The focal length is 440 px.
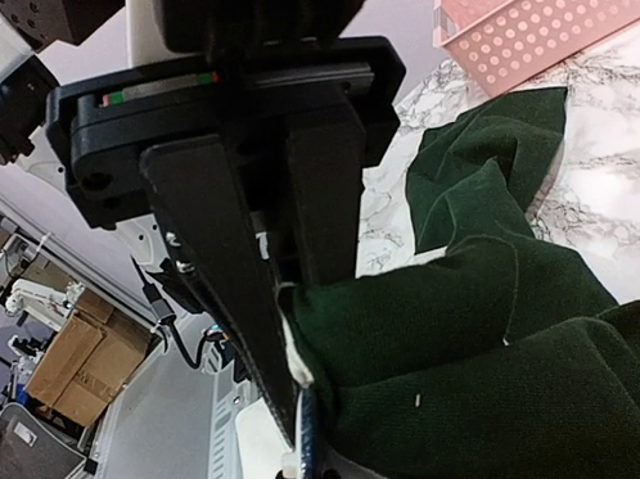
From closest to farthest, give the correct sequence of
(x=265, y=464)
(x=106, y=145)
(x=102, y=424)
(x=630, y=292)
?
(x=106, y=145)
(x=630, y=292)
(x=265, y=464)
(x=102, y=424)

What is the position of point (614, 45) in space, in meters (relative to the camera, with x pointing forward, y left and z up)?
(0.317, -0.273, 0.182)

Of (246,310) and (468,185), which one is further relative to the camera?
(468,185)

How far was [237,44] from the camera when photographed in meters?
0.070

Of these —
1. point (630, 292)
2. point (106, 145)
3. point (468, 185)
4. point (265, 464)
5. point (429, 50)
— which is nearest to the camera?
point (106, 145)

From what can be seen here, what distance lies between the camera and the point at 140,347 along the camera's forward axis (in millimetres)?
798

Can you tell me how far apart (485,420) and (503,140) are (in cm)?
27.0

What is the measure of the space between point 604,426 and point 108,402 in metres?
0.929

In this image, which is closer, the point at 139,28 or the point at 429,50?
the point at 139,28

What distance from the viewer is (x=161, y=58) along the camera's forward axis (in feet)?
0.336

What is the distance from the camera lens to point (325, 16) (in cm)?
6.6

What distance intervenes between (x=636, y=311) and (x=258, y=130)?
0.548 feet

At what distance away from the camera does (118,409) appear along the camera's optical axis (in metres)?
0.750

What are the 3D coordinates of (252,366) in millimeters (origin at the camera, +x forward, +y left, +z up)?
(100, 16, -30)

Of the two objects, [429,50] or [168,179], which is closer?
[168,179]

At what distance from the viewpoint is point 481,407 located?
0.092 m

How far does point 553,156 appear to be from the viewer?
0.294m

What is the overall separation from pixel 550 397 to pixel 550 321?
11.0 cm

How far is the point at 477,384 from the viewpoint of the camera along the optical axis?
9.4cm

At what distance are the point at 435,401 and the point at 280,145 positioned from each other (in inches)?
2.74

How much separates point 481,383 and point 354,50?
0.313 feet

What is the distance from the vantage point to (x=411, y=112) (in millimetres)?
559

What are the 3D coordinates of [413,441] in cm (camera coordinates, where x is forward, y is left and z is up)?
(8.8, -2.1, -4.4)
